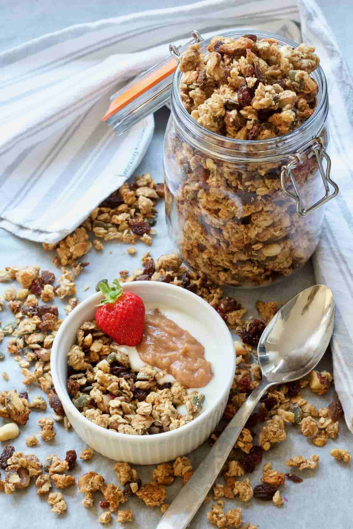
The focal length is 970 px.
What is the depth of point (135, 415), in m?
0.552
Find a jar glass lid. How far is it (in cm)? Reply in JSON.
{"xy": [145, 91], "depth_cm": 62.7}
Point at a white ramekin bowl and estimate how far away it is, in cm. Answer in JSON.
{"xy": [156, 441], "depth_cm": 53.4}
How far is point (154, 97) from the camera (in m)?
0.621
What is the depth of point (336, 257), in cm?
63.0
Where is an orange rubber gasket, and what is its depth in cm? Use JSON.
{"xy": [140, 88], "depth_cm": 63.1}
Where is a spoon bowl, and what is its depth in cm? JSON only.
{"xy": [297, 335], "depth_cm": 59.7}
